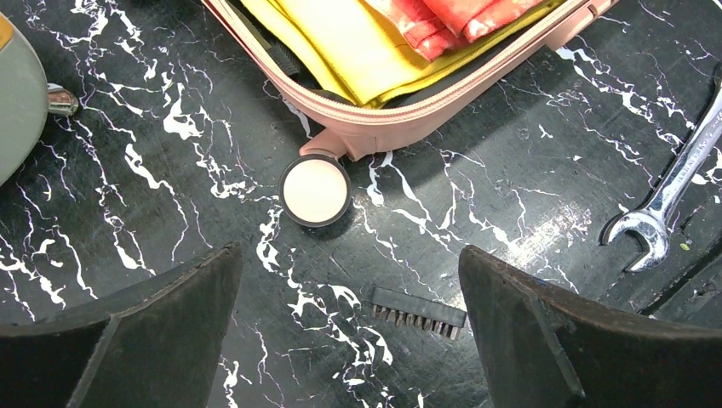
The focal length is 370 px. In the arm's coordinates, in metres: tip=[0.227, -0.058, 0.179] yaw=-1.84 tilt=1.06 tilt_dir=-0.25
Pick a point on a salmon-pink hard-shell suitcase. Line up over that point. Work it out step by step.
Salmon-pink hard-shell suitcase: pixel (362, 132)
Where the gripper would land: (356, 265)
Error right in the image ~ 0.005 m
Error up in the image ~ 0.078 m
Image right, in the arm's axes = (cos(yaw), sin(yaw)) = (cos(-1.84), sin(-1.84)) = (-0.266, -0.964)
Image up, in the arm's axes = (-sin(yaw), cos(yaw)) = (0.964, -0.266)
Move = error right * image right + error up * image up = 0.005 * (-0.266, -0.964) + 0.078 * (0.964, -0.266) = (0.074, -0.026) m
Target = tip + move = (0.227, -0.058) + (0.074, -0.026) = (0.301, -0.084) m
Distance to move = sqrt(0.074**2 + (-0.026)**2) = 0.078 m
Lined up before moving (within 0.02 m)? 0.078 >= 0.02, so no
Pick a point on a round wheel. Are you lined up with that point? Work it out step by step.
Round wheel: pixel (314, 183)
Where the gripper would land: (356, 265)
Error right in the image ~ -0.029 m
Error up in the image ~ 0.057 m
Image right, in the arm's axes = (cos(yaw), sin(yaw)) = (cos(-1.84), sin(-1.84)) = (-0.266, -0.964)
Image up, in the arm's axes = (-sin(yaw), cos(yaw)) = (0.964, -0.266)
Move = error right * image right + error up * image up = -0.029 * (-0.266, -0.964) + 0.057 * (0.964, -0.266) = (0.063, 0.013) m
Target = tip + move = (0.227, -0.058) + (0.063, 0.013) = (0.290, -0.045) m
Distance to move = sqrt(0.063**2 + 0.013**2) = 0.064 m
Lined up (within 0.02 m)? 0.064 >= 0.02, so no
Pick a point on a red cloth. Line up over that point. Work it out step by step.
Red cloth: pixel (439, 25)
Where the gripper would land: (356, 265)
Error right in the image ~ 0.063 m
Error up in the image ~ 0.177 m
Image right, in the arm's axes = (cos(yaw), sin(yaw)) = (cos(-1.84), sin(-1.84)) = (-0.266, -0.964)
Image up, in the arm's axes = (-sin(yaw), cos(yaw)) = (0.964, -0.266)
Move = error right * image right + error up * image up = 0.063 * (-0.266, -0.964) + 0.177 * (0.964, -0.266) = (0.154, -0.108) m
Target = tip + move = (0.227, -0.058) + (0.154, -0.108) = (0.381, -0.166) m
Distance to move = sqrt(0.154**2 + (-0.108)**2) = 0.188 m
Lined up before moving (within 0.02 m)? 0.188 >= 0.02, so no
